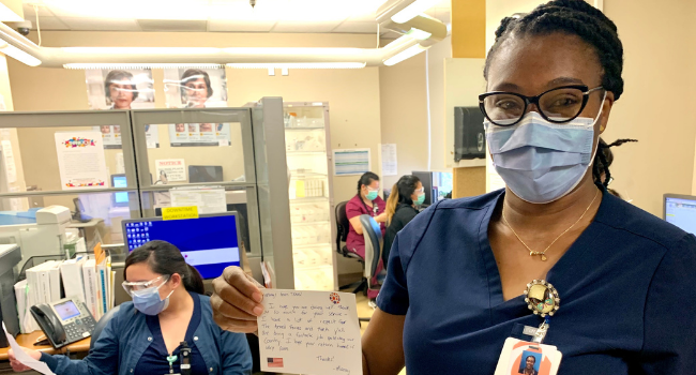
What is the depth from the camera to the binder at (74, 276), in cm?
223.2
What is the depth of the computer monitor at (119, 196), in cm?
245.3
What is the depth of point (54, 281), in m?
2.207
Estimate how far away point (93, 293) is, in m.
2.268
